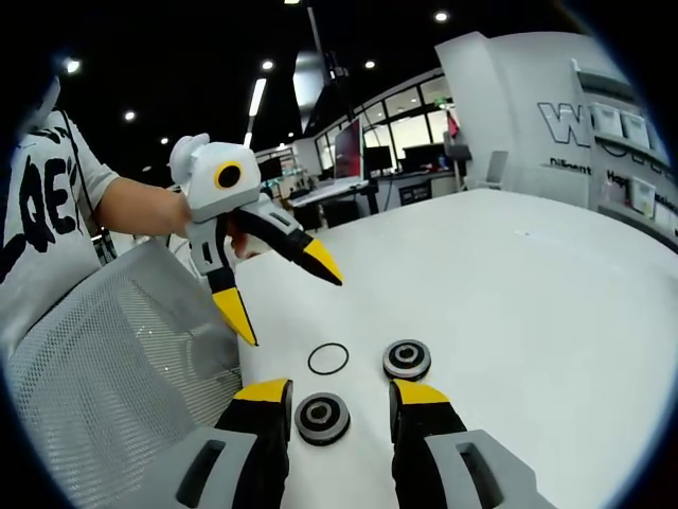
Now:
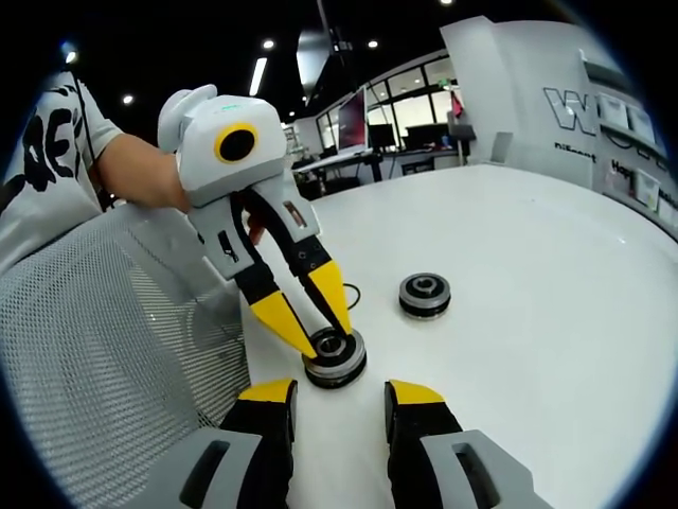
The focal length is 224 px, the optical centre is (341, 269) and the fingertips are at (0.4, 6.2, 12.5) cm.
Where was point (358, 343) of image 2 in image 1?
[342, 410]
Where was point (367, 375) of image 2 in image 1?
[351, 434]
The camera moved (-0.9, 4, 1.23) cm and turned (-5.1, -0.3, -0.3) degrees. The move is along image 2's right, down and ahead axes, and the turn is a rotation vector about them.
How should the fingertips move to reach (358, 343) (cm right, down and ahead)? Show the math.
Match in image 1: (342, 410)
Lens distortion: too large to triangulate
Depth by eye ~ 13.7 cm
Right of the camera ~ 1.1 cm
Down from the camera ~ 4.7 cm
Offset = (right, down, depth) - fingertips = (1.1, 4.7, 13.7) - (0.4, 6.2, 12.5) = (0.7, -1.5, 1.2) cm
Would closing now pinch that exact spot? maybe
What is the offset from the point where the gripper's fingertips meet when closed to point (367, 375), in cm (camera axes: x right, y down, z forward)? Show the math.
Match in image 1: (351, 434)
Lens distortion: too large to triangulate
Depth by eye ~ 13.2 cm
Right of the camera ~ 1.6 cm
Down from the camera ~ 6.8 cm
Offset = (right, down, depth) - fingertips = (1.6, 6.8, 13.2) - (0.4, 6.2, 12.5) = (1.2, 0.6, 0.7) cm
Would closing now pinch that exact spot? maybe
